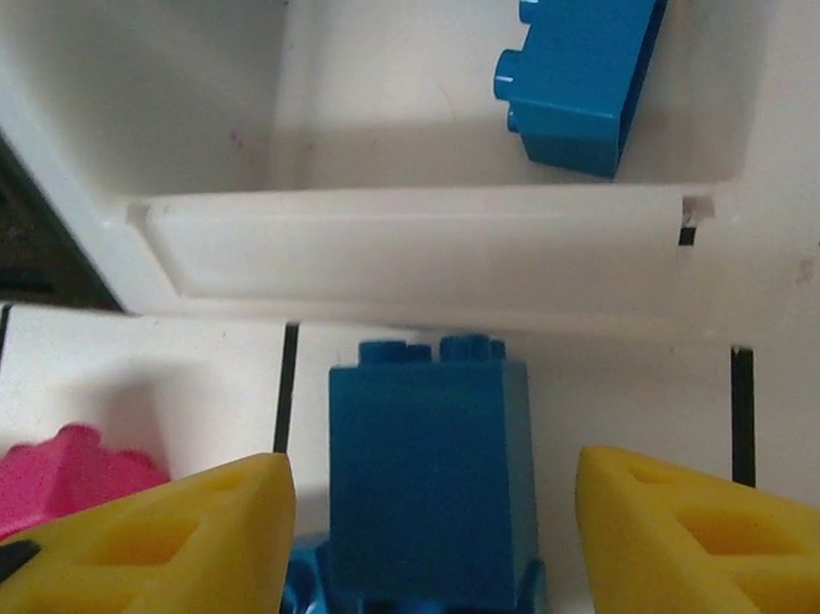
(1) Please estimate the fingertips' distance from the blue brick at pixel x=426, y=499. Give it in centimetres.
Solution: 0.4 centimetres, roughly.
